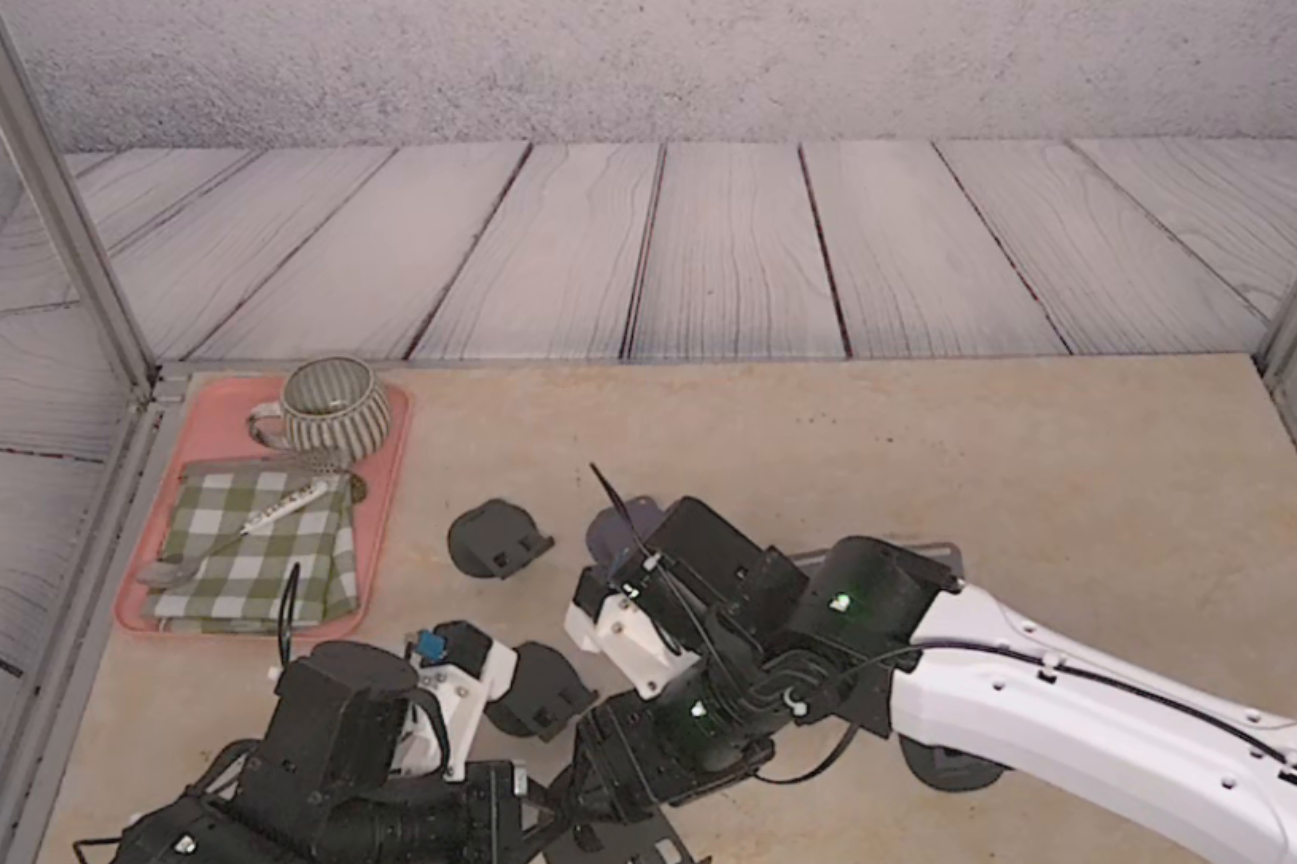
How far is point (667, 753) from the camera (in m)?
0.662
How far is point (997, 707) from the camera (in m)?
0.511
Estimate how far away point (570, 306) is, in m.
1.219
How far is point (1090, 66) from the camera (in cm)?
102.5
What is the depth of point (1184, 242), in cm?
116.3
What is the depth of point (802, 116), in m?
1.066
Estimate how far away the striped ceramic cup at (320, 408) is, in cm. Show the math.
Edge pixels: (250, 408), (390, 408)
Actual size: about 13.0 cm
Size in the image = 390 - 250 = 140 px
Focal length: about 1200 px
Depth = focal length * actual size / size in the image = 1200 * 13.0 / 140 = 111.4 cm
